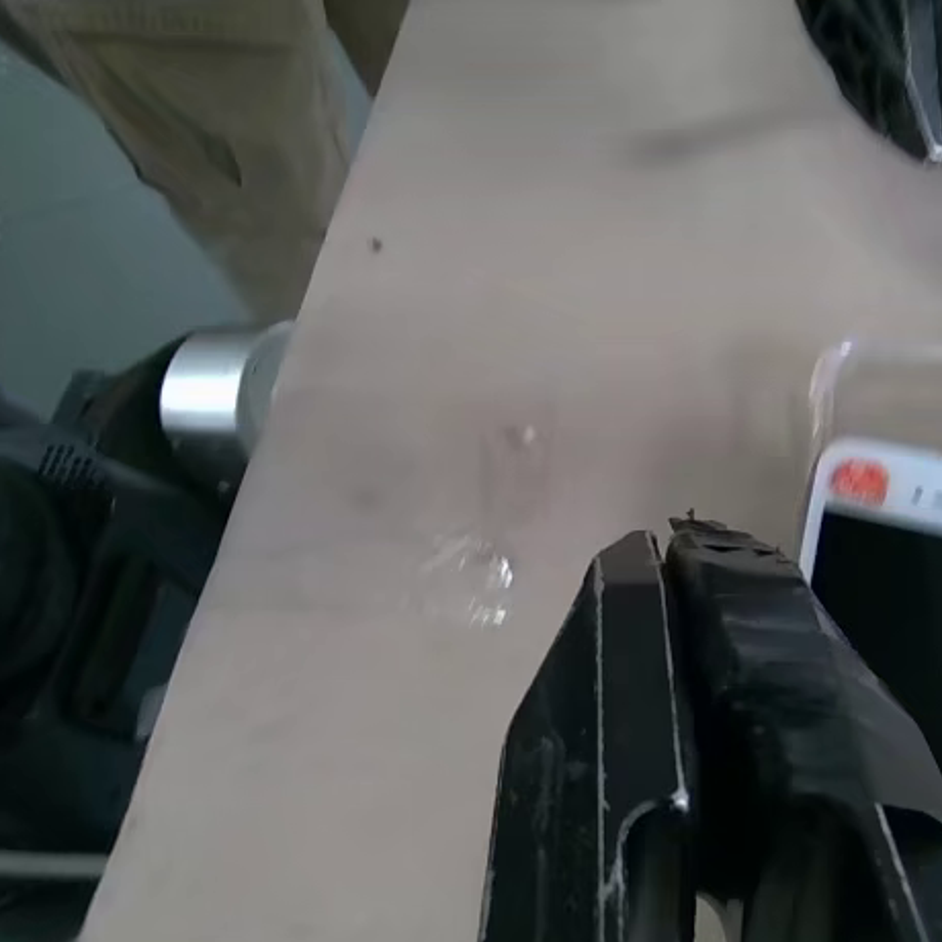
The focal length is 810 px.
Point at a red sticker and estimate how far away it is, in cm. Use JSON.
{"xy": [857, 480], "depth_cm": 16.1}
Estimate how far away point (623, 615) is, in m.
0.072
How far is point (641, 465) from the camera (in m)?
0.184
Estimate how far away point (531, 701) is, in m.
0.066
